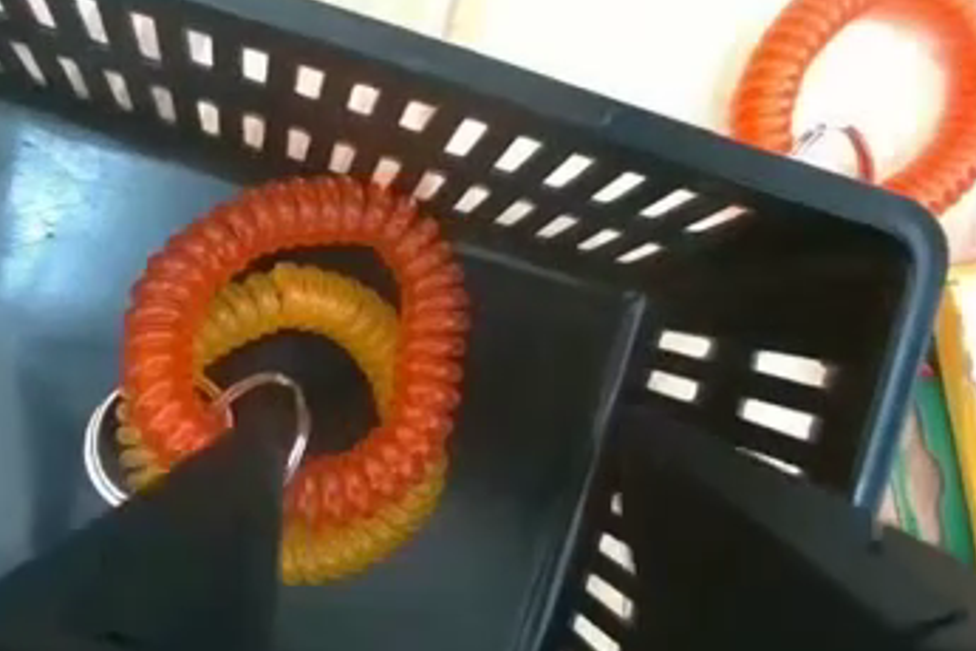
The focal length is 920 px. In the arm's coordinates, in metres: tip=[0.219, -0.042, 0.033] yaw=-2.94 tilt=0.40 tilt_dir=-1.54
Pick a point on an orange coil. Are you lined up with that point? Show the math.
Orange coil: at (884, 69)
Spot straight below the gripper: (437, 427)
Error right in the image: about 0.084 m
Error up in the image: about 0.060 m
Image right, in the arm's axes = (cos(yaw), sin(yaw)) = (cos(-2.94), sin(-2.94)) = (-0.980, -0.200)
Image up, in the arm's axes = (-sin(yaw), cos(yaw)) = (0.200, -0.980)
Move = error right * image right + error up * image up = 0.084 * (-0.980, -0.200) + 0.060 * (0.200, -0.980) = (-0.070, -0.076) m
New position = tip + move = (0.219, -0.042) + (-0.070, -0.076) = (0.149, -0.118) m
Distance to move = sqrt((-0.070)^2 + (-0.076)^2) = 0.103 m
Lined up (within 0.02 m)? 0.103 >= 0.02, so no
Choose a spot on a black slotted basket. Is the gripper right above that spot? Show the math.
Black slotted basket: at (315, 26)
Spot straight below the gripper: (437, 427)
Error right in the image: about -0.018 m
Error up in the image: about 0.049 m
Image right, in the arm's axes = (cos(yaw), sin(yaw)) = (cos(-2.94), sin(-2.94)) = (-0.980, -0.200)
Image up, in the arm's axes = (-sin(yaw), cos(yaw)) = (0.200, -0.980)
Move = error right * image right + error up * image up = -0.018 * (-0.980, -0.200) + 0.049 * (0.200, -0.980) = (0.027, -0.044) m
New position = tip + move = (0.219, -0.042) + (0.027, -0.044) = (0.246, -0.086) m
Distance to move = sqrt(0.027^2 + (-0.044)^2) = 0.052 m
Lined up (within 0.02 m)? 0.052 >= 0.02, so no
